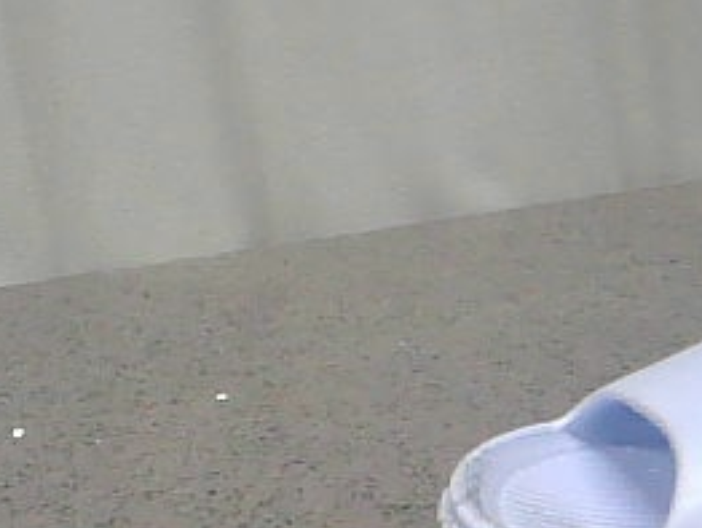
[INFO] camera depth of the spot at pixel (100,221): 63.0 cm
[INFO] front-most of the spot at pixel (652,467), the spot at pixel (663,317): The spot at pixel (652,467)
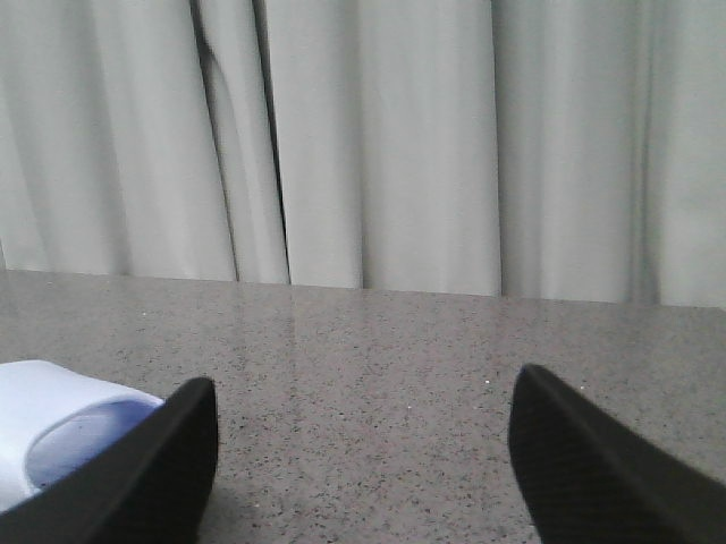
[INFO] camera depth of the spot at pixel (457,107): 59.6 cm
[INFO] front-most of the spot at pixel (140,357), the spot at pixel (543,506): The spot at pixel (543,506)
